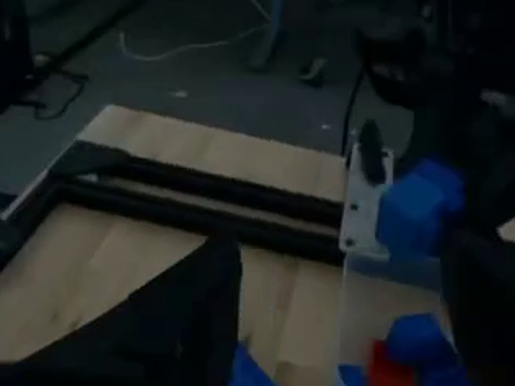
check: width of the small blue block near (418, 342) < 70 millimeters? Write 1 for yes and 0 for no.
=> 1
